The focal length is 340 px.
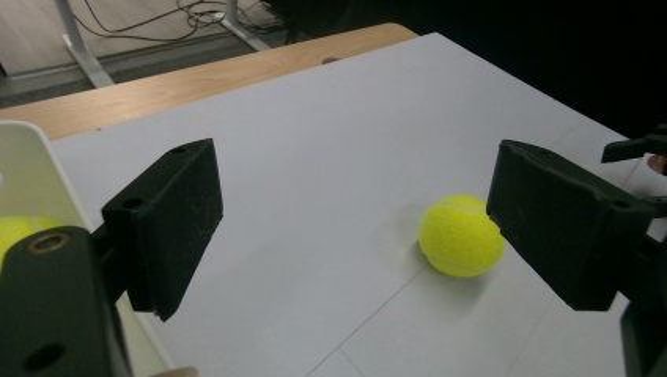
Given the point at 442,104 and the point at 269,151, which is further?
the point at 442,104

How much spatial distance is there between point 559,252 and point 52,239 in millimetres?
107

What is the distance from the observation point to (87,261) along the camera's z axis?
0.193ft

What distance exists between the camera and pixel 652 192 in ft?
1.423

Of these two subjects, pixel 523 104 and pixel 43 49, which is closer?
pixel 523 104

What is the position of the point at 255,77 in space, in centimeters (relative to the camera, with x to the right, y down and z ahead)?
(-11.0, -15.8, 48.3)

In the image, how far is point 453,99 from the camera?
0.498 metres

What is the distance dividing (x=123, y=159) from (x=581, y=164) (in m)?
0.539

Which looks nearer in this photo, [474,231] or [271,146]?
[474,231]

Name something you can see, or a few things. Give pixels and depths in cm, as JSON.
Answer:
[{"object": "bin", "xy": [30, 168], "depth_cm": 21.2}]

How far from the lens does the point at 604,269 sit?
71 mm

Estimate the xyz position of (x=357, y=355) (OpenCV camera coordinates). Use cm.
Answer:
(1.7, 11.4, 23.2)

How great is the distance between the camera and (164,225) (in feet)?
0.239

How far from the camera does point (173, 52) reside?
66.71 inches

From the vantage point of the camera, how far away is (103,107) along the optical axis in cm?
38.7

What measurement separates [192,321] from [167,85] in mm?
324

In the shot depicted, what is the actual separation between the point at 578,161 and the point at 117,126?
0.557 m

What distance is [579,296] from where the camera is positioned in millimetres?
75
